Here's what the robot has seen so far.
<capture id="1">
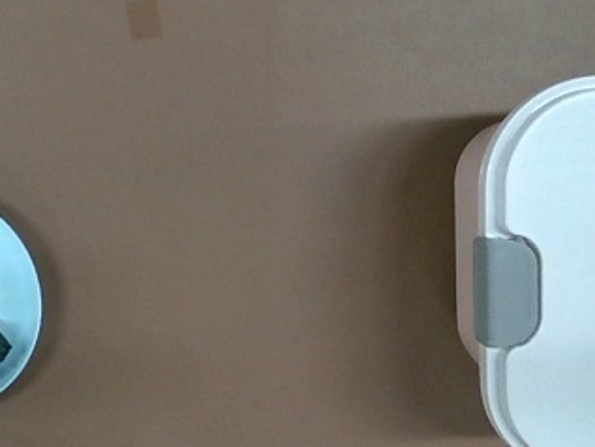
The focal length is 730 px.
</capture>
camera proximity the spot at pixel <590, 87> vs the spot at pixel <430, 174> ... the spot at pixel <590, 87>
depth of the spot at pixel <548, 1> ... 57.3 cm
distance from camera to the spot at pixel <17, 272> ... 55.0 cm
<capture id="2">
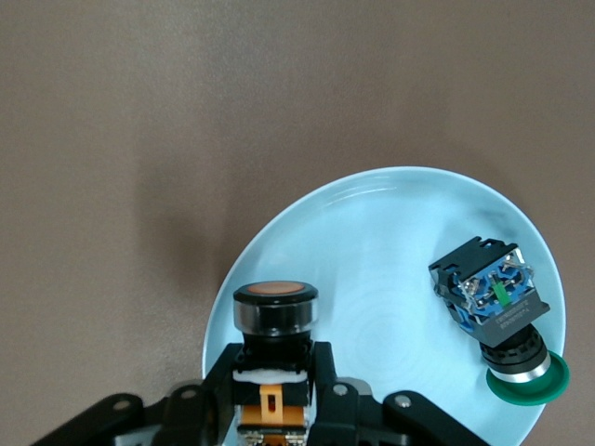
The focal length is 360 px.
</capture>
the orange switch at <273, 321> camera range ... 13.8 cm
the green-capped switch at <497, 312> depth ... 16.4 cm
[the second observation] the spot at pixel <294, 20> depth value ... 15.9 cm
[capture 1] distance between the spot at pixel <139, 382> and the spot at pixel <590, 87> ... 38.2 cm
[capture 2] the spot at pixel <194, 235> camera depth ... 16.8 cm
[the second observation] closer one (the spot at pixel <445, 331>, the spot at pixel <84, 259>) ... the spot at pixel <84, 259>
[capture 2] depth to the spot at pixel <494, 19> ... 17.3 cm
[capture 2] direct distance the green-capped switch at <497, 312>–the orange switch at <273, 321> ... 10.4 cm
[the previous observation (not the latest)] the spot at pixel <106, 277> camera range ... 56.4 cm
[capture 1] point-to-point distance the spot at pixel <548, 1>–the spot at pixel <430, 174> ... 15.2 cm
